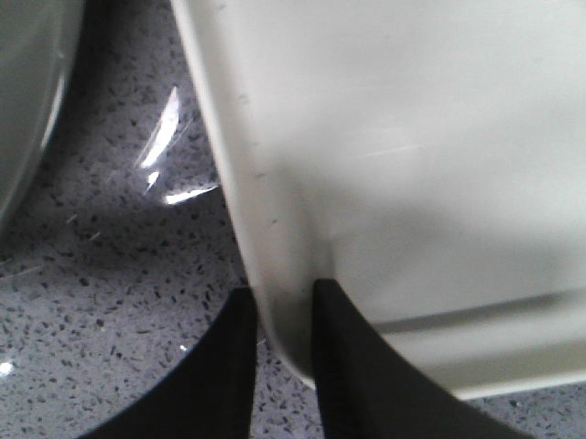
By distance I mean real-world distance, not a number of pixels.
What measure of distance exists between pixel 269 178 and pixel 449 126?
1.78 inches

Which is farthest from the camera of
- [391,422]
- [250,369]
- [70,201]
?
[70,201]

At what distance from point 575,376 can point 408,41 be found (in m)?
0.094

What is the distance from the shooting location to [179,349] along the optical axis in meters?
0.132

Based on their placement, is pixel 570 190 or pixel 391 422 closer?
pixel 391 422

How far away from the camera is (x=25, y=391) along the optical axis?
14.0 cm

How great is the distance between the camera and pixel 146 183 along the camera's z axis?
0.118m

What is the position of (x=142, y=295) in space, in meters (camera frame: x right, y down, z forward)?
(-0.039, 0.026, 0.127)

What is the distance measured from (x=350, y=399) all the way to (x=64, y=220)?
0.090 metres

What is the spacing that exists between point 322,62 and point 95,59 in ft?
0.179

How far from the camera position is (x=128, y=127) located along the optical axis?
114mm

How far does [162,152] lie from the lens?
11.5cm

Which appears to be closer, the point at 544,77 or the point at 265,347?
the point at 544,77

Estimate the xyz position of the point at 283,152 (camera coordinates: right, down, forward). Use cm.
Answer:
(0.0, -1.2, 11.2)

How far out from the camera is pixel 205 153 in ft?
0.375

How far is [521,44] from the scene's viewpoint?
10.1cm

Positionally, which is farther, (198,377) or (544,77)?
(544,77)

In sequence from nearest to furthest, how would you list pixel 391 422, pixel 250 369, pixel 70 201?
pixel 391 422 < pixel 250 369 < pixel 70 201

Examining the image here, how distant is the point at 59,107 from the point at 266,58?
5.3 centimetres

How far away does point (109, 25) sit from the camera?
0.107 meters

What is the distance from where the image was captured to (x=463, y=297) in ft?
0.388

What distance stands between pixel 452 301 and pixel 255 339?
2.13 inches

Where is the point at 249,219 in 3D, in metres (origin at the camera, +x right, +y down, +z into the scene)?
(-0.008, 0.004, 0.115)
